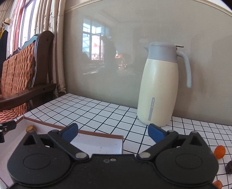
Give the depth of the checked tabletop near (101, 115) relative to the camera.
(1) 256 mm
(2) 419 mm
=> 2
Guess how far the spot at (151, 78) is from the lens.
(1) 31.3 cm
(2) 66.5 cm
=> 1
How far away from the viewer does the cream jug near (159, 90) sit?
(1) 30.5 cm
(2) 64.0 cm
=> 1
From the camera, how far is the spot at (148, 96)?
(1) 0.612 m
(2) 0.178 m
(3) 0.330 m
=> 3
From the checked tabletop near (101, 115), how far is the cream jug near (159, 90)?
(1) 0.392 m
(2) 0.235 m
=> 2
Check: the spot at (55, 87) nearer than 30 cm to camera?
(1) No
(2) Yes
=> 1
